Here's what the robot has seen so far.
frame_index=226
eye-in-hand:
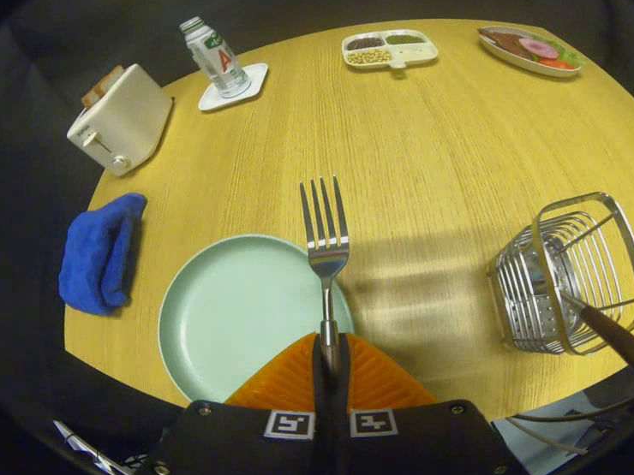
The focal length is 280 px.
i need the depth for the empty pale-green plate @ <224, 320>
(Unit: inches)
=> 11.0 inches or so.
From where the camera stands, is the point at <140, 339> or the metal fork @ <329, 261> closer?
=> The nearer one is the metal fork @ <329, 261>.
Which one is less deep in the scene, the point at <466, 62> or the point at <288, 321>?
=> The point at <288, 321> is closer to the camera.
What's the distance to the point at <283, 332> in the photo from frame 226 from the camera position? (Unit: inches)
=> 10.0 inches from the camera.
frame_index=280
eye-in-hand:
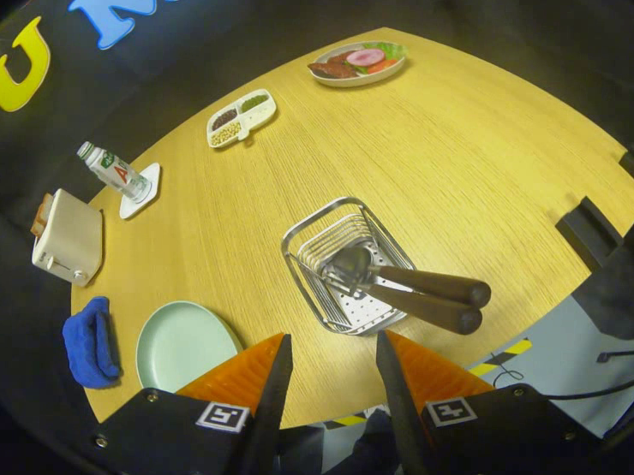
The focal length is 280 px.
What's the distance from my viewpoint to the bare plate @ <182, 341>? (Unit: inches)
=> Around 13.8 inches.
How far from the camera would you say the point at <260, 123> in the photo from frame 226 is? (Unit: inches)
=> 16.9 inches.
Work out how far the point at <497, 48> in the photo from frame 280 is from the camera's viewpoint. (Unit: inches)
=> Roughly 18.0 inches from the viewpoint.
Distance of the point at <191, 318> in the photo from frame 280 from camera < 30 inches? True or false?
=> True.
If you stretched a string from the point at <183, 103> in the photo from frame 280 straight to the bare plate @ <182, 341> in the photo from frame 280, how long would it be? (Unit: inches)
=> Around 32.0 inches.
